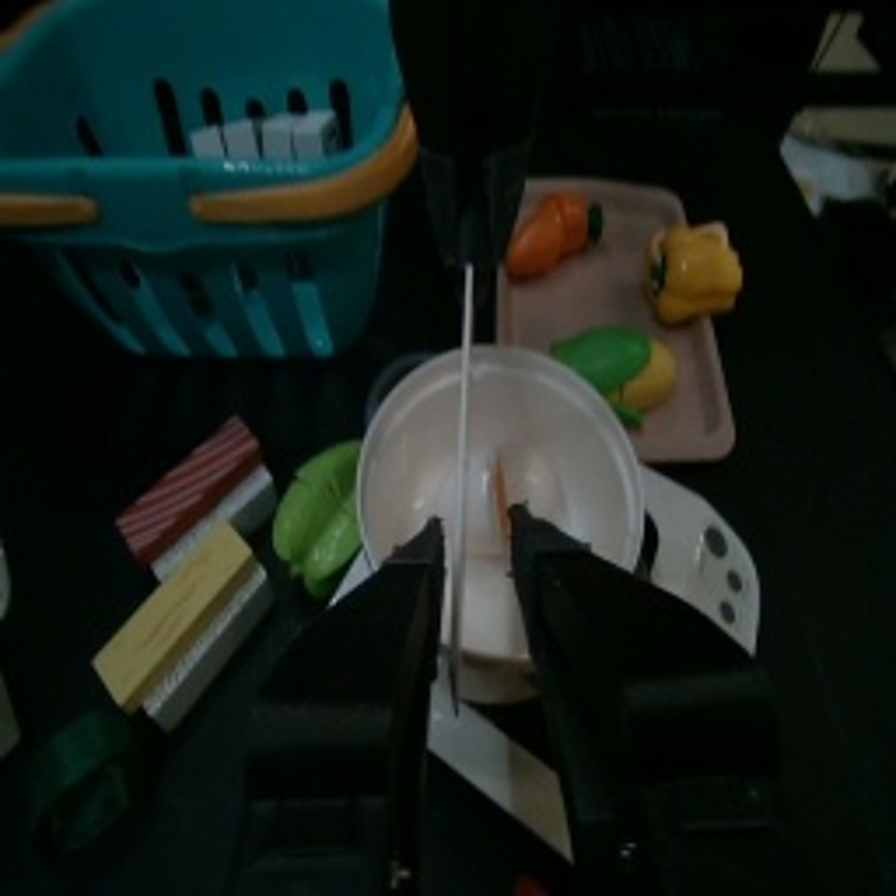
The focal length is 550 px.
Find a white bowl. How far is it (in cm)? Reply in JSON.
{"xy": [561, 449], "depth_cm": 25.0}
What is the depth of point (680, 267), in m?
0.36
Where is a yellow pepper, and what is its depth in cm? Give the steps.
Location: (691, 271)
Edge pixels: (649, 274), (740, 274)
Size in pixels = 740 - 649 = 91 px
Actual size ≈ 5.8 cm
Depth = focal length · actual size / size in pixels = 550 · 5.8 / 91 = 35.1 cm
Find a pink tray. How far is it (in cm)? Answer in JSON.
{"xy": [603, 285], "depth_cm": 41.0}
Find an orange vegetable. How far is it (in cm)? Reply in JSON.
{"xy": [561, 225], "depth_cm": 39.3}
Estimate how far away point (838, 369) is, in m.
0.37
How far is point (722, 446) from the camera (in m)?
0.33
